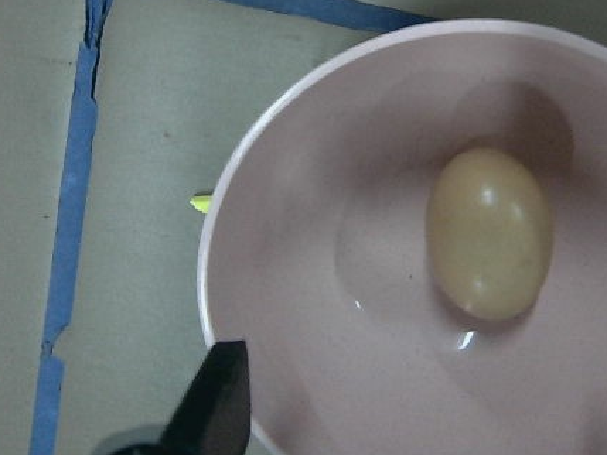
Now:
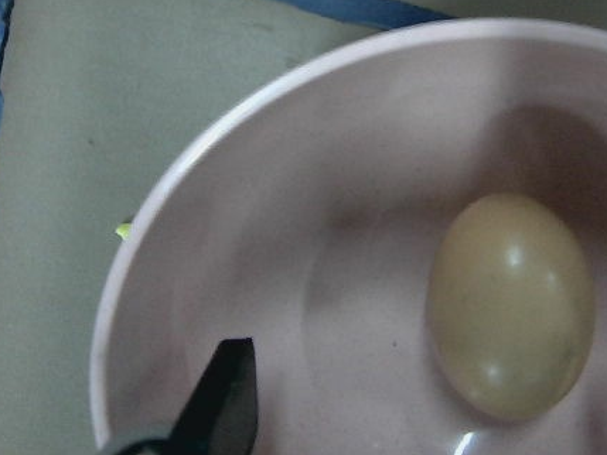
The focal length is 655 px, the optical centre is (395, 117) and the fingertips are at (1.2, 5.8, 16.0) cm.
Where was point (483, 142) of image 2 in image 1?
[464, 111]
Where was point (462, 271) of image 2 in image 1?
[450, 212]
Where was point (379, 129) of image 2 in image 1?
[385, 107]
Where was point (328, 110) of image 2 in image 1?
[346, 96]
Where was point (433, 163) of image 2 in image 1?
[428, 129]
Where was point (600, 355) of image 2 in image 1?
[560, 267]
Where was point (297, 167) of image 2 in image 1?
[326, 139]
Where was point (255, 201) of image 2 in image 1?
[297, 170]
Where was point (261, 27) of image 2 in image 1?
[291, 37]
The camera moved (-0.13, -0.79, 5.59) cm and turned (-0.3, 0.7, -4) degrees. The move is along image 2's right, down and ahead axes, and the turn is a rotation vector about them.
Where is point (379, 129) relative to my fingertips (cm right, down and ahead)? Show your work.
Match in image 1: (385, 107)
Lens distortion: small
With the camera's turn undone = (385, 107) rotated by (0.3, -0.7, 4) degrees = (378, 103)
Shift in y = 103 - 129 = -26 px
Pixels from centre = 103 - 117 = -14 px
Depth = (focal length × move down - pixels from centre × move ahead) / shift = (655 × (-0.79) - (-14) × 5.59) / (-26) = (-517.45 - (-78.26)) / (-26) = -439.19 / (-26) = 16.9 cm
Right of the camera = (x - centre x) × depth / focal length = (379 - 395) × 16.9 / 655 = -0.4 cm
Down from the camera = (y - centre y) × depth / focal length = (129 - 117) × 16.9 / 655 = 0.3 cm
From the fingertips = (right, down, depth) - fingertips = (-0.4, 0.3, 16.9) - (1.2, 5.8, 16.0) = (-1.6, -5.5, 0.9) cm
Would the fingertips close on that exact spot? no
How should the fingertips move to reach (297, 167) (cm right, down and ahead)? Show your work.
Match in image 1: (326, 139)
Lens distortion: small
With the camera's turn undone = (326, 139) rotated by (0.3, -0.7, 4) degrees = (317, 130)
Shift in y = 130 - 167 = -37 px
Pixels from centre = 130 - 117 = 13 px
Depth = (focal length × move down - pixels from centre × move ahead) / shift = (655 × (-0.79) - 13 × 5.59) / (-37) = (-517.45 - 72.67) / (-37) = -590.12 / (-37) = 15.9 cm
Right of the camera = (x - centre x) × depth / focal length = (297 - 395) × 15.9 / 655 = -2.4 cm
Down from the camera = (y - centre y) × depth / focal length = (167 - 117) × 15.9 / 655 = 1.2 cm
From the fingertips = (right, down, depth) - fingertips = (-2.4, 1.2, 15.9) - (1.2, 5.8, 16.0) = (-3.6, -4.6, -0.1) cm
Would the fingertips close on that exact spot? no
